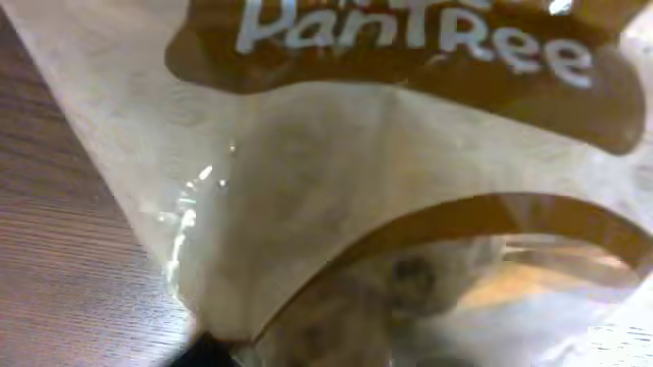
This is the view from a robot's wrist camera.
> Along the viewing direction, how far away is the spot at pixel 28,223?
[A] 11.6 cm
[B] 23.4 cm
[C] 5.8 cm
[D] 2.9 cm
[A] 11.6 cm
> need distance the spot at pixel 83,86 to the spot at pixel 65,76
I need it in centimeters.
0.5 cm.
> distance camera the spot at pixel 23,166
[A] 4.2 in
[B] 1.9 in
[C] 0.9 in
[A] 4.2 in
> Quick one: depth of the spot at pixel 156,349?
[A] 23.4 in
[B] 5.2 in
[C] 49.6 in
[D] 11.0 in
[B] 5.2 in
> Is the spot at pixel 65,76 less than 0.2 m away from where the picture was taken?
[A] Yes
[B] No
[A] Yes
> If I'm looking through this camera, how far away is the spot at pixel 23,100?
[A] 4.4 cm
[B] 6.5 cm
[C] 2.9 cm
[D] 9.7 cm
[D] 9.7 cm
